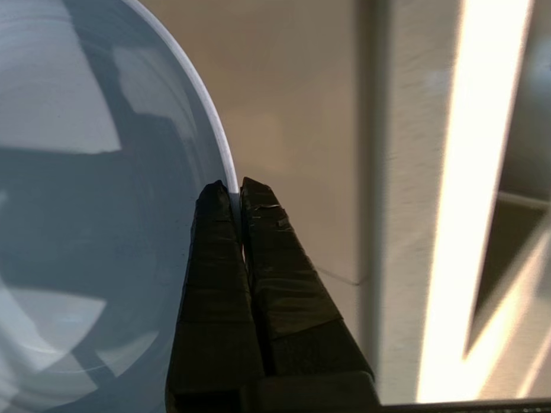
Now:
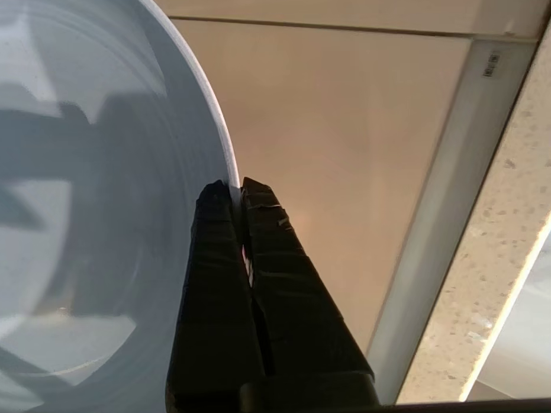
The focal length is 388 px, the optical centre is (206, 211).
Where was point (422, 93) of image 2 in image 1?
out of view
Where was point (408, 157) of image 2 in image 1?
[316, 30]
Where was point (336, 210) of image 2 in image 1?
[281, 104]
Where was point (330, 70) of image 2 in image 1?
out of view
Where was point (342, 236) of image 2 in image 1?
[293, 128]
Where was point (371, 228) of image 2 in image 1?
[311, 112]
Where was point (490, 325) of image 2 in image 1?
[434, 182]
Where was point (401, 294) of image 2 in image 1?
[352, 171]
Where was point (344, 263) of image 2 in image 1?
[302, 154]
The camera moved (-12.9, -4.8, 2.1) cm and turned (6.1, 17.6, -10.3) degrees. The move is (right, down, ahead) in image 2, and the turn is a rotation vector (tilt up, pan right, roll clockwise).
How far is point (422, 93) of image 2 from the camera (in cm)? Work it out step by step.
Match in image 1: out of view, so can't triangulate
Estimated depth ≈ 24.7 cm
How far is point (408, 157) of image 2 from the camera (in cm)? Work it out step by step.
Match in image 1: (316, 30)
Lens distortion: small
Corrected for the turn = (316, 30) rotated by (-6.1, -17.6, 10.3) degrees = (217, 95)
Disparity in x = 217 - 408 = -191 px
Pixels from centre = 217 - 206 = 11 px
Depth = (focal length · move right - pixels from centre · move ahead) / disparity = (388 · (-12.9) - 11 · 2.1) / (-191) = (-5005.2 - 23.1) / (-191) = -5028.3 / (-191) = 26.3 cm
